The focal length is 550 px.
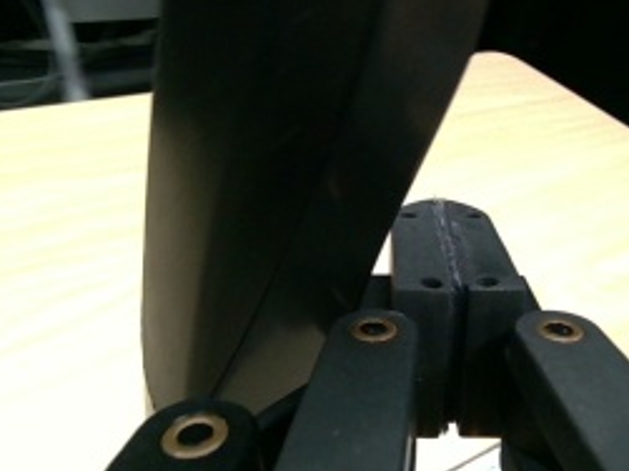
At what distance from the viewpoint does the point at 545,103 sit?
0.55 m

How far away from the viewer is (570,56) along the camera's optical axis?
1.10m

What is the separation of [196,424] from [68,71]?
1.75m

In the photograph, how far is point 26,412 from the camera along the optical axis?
10.64 inches

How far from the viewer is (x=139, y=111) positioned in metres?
0.48

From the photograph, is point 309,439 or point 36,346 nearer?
point 309,439

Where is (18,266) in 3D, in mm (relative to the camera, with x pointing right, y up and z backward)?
(-168, -18, -342)

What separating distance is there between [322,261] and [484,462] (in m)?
0.20

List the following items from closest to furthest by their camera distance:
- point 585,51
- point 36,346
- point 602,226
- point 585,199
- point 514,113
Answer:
point 36,346
point 602,226
point 585,199
point 514,113
point 585,51

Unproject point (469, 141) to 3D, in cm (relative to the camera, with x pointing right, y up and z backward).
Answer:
(14.0, 8.5, -47.8)

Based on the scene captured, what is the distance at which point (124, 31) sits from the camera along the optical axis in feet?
6.27

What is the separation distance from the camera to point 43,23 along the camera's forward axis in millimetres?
1766

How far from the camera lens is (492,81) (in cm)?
58.0

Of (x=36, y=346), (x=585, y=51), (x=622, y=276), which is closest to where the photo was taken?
(x=36, y=346)

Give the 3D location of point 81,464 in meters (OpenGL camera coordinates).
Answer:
(-0.100, -0.100, -0.251)

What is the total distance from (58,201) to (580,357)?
38.1 cm

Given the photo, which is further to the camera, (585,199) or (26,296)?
(585,199)

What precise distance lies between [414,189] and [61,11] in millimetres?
1412

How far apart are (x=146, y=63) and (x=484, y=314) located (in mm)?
1967

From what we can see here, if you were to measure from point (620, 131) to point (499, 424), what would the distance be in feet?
1.75

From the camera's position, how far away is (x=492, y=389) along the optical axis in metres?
0.08

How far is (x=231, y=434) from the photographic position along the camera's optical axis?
61 mm

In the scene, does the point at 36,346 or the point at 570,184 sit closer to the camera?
the point at 36,346
